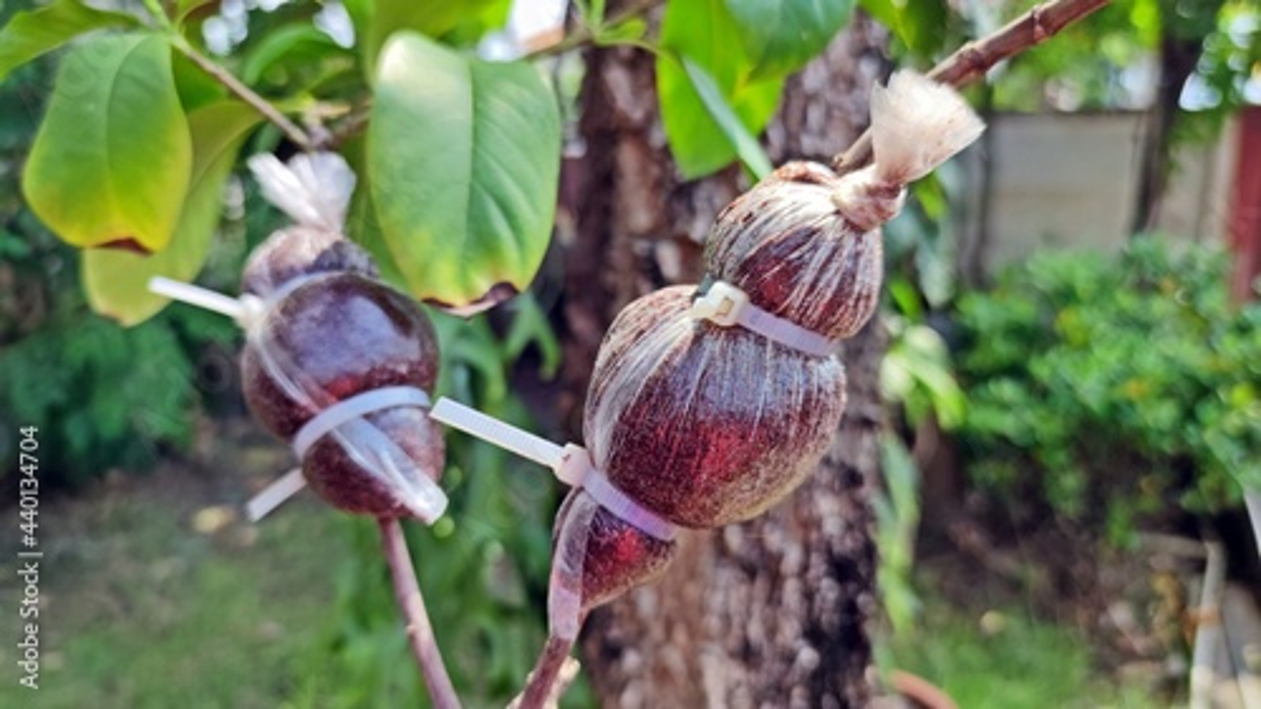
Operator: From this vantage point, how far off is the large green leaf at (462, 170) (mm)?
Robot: Around 388 millimetres
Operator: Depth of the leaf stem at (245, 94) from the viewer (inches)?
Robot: Around 17.8 inches
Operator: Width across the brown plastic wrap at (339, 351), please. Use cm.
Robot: Around 4.8 centimetres
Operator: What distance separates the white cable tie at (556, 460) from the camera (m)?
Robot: Around 0.379 metres
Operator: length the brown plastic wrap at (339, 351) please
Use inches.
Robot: Around 3.7 inches
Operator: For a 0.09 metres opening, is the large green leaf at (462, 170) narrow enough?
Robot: Yes
